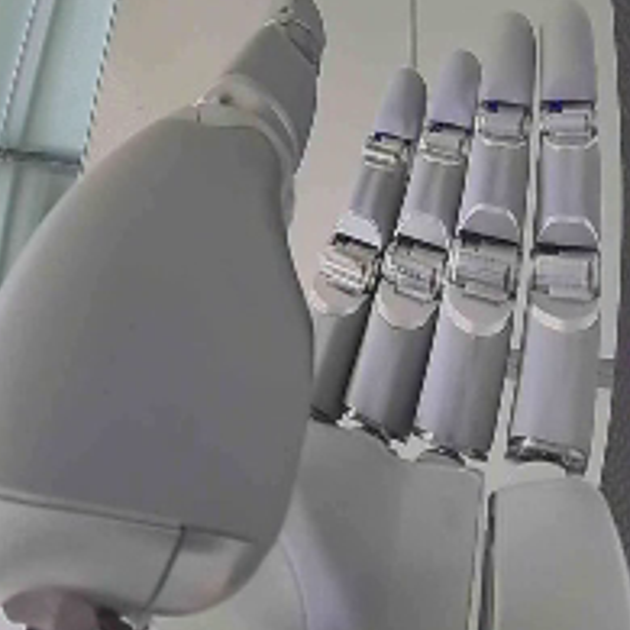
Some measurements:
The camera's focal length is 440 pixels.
which farther point 150,14 vs point 37,56 - point 37,56
point 340,63 depth - 917 millimetres
point 350,101 camera distance - 921 millimetres
